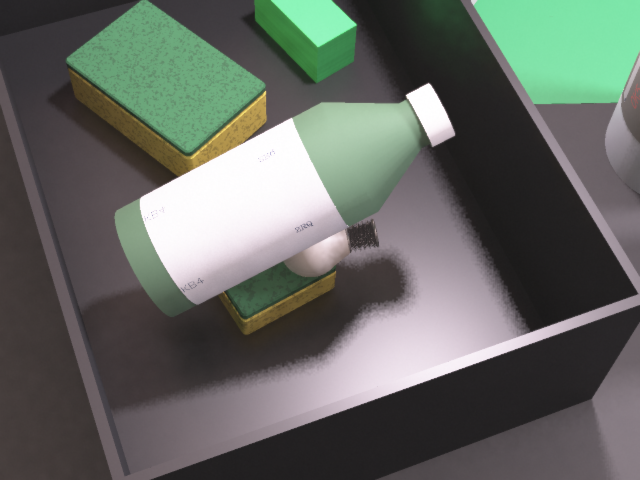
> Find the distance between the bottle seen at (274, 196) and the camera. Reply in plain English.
About 53.2 cm from the camera.
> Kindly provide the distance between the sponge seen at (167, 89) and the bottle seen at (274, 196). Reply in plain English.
Roughly 16.5 cm in a straight line.
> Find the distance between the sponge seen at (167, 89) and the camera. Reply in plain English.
Depth: 66.3 cm.
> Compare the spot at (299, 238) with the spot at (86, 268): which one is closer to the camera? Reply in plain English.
Looks like the spot at (299, 238).
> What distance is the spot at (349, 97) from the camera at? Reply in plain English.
It's about 71.2 cm away.
